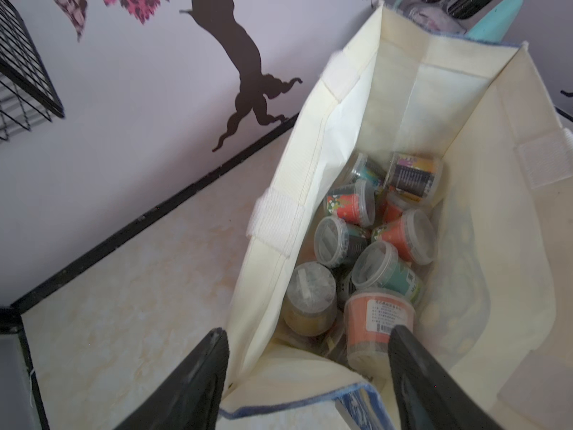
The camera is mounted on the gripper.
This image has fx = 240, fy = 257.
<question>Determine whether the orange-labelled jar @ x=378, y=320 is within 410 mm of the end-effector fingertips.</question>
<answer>Yes</answer>
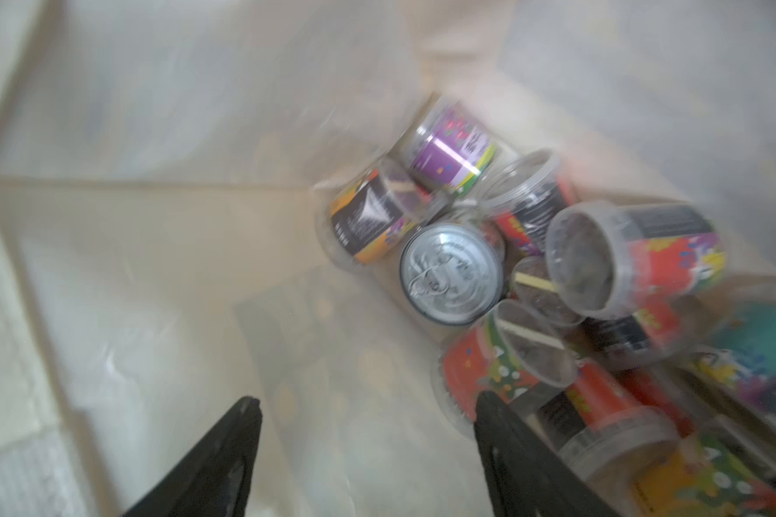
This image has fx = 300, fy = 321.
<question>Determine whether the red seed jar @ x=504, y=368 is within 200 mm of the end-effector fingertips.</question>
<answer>Yes</answer>
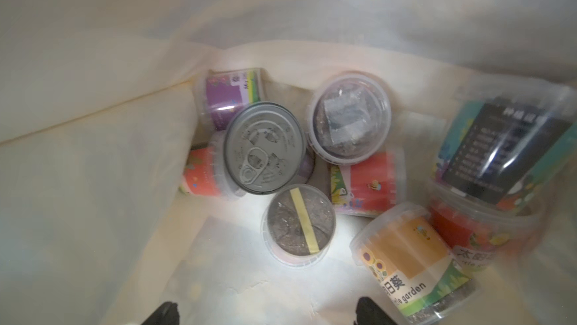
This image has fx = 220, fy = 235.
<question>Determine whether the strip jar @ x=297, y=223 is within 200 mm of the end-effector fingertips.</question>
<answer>Yes</answer>
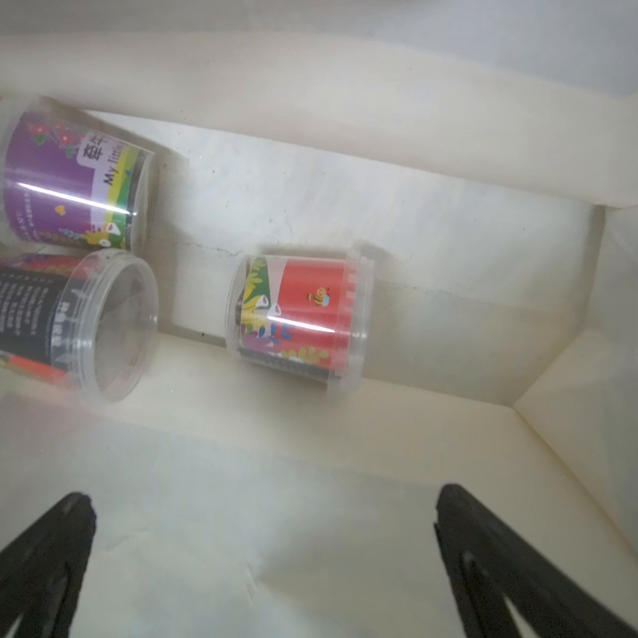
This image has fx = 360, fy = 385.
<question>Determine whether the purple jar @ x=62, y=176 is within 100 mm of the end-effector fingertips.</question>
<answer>No</answer>
